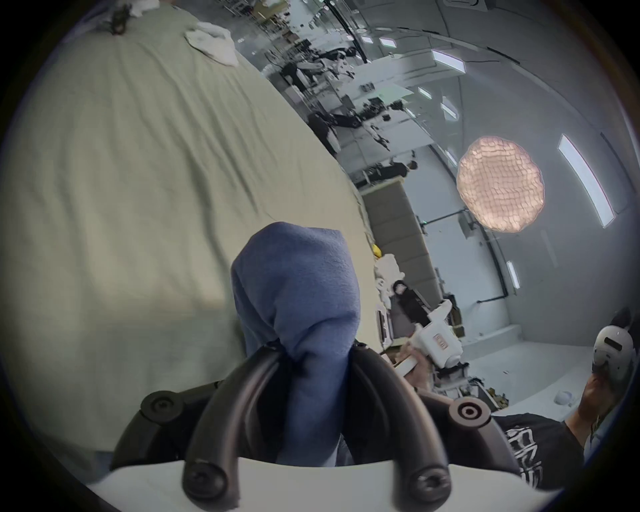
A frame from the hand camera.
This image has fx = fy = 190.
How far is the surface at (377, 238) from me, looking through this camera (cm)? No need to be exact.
Roughly 131 cm from the viewpoint.
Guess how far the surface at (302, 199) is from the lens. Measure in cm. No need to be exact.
53 cm.
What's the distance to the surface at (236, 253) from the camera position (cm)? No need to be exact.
Around 27 cm.
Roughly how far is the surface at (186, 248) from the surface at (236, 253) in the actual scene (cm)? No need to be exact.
8 cm or so.
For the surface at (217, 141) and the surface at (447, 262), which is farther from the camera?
The surface at (447, 262) is further away.
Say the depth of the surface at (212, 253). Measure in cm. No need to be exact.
The camera is 23 cm from the surface at (212, 253).
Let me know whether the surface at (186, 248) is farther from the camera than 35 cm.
nope
